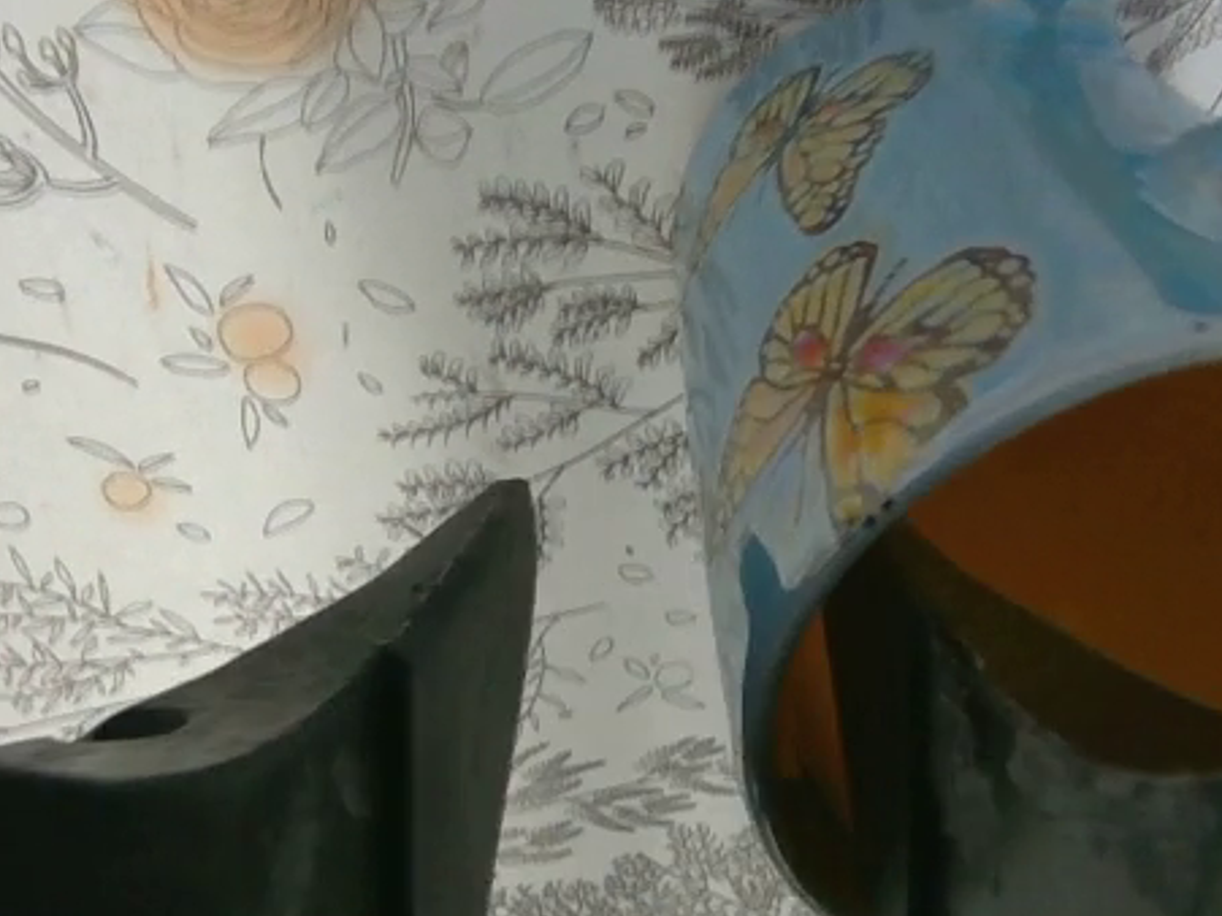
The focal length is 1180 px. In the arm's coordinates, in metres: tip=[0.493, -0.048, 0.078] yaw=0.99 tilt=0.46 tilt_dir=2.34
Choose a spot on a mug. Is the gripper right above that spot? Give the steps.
Mug: at (933, 294)
Going straight down, the gripper lands at: (637, 302)
Error right in the image ≈ 0.024 m
Error up in the image ≈ 0.034 m
Image right, in the arm's axes = (cos(yaw), sin(yaw)) = (cos(0.99), sin(0.99)) = (0.549, 0.836)
Image up, in the arm's axes = (-sin(yaw), cos(yaw)) = (-0.836, 0.549)
Move = error right × image right + error up × image up = 0.024 × (0.549, 0.836) + 0.034 × (-0.836, 0.549) = (-0.015, 0.039) m
Target = tip + move = (0.493, -0.048) + (-0.015, 0.039) = (0.478, -0.009) m
Length of the move = √((-0.015)² + 0.039²) = 0.042 m
Lined up (within 0.02 m)? 0.042 ≥ 0.02, so no
